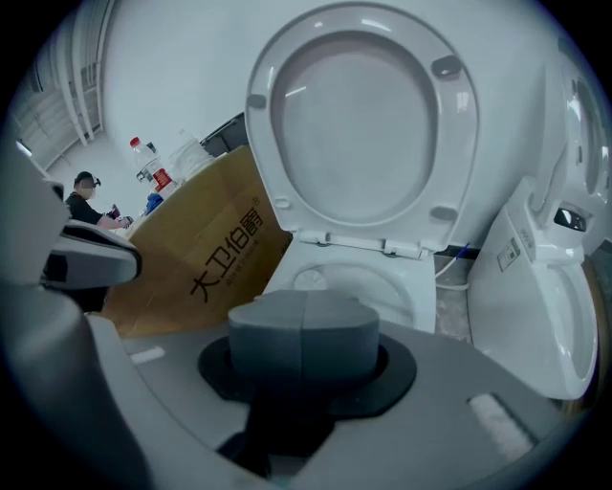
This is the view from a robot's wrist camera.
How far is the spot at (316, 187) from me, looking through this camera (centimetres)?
The depth is 25.8 cm.
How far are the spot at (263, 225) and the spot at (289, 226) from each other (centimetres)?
About 22.8 cm apart.
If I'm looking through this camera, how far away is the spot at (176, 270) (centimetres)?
27.9 cm or so.
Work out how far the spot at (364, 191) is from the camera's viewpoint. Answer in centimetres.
Maybe 22.7 cm.
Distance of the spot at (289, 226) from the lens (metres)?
0.343 m.
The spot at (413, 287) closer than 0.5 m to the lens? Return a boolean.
True
